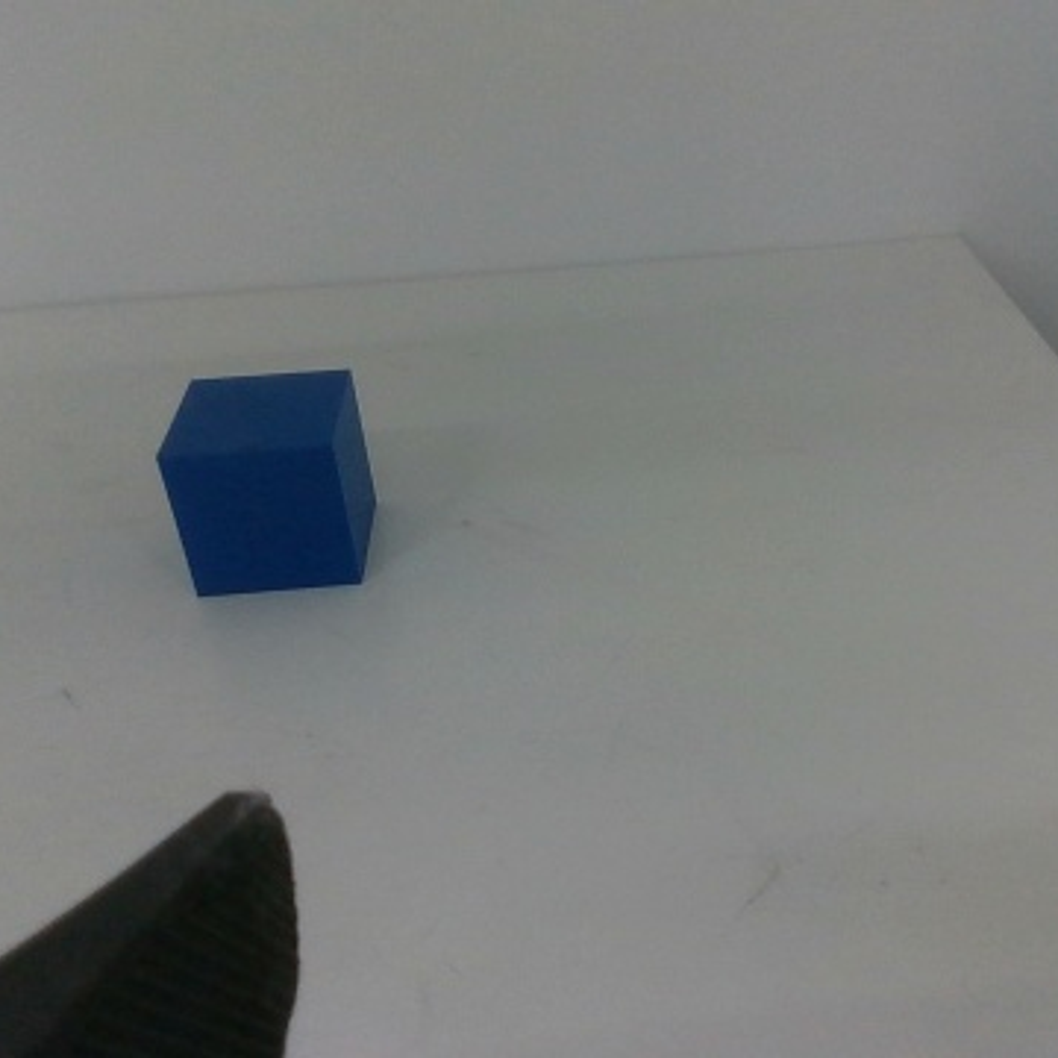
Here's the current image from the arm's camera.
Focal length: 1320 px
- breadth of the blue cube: 64 mm
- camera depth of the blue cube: 393 mm
